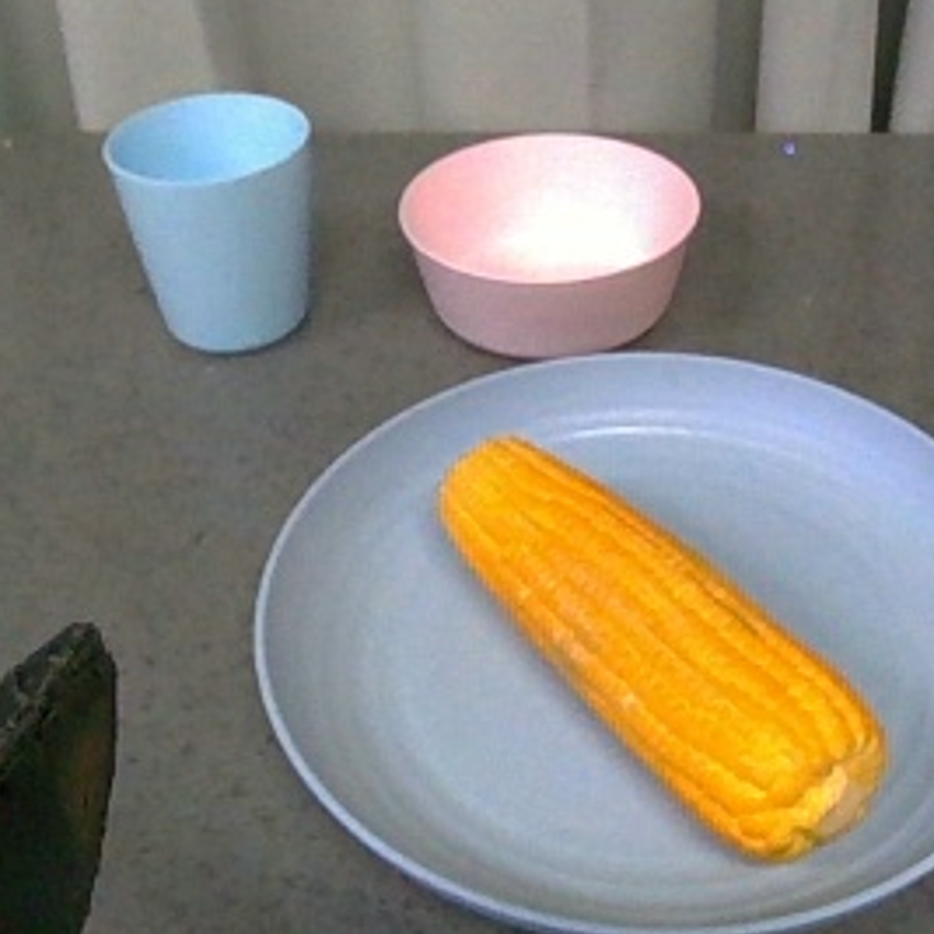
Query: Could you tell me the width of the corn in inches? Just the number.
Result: 1.9
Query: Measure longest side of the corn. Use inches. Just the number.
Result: 6.0
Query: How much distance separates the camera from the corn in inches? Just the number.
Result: 13.2
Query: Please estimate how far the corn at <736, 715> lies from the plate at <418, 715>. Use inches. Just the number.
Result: 3.8
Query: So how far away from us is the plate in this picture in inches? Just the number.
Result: 15.2
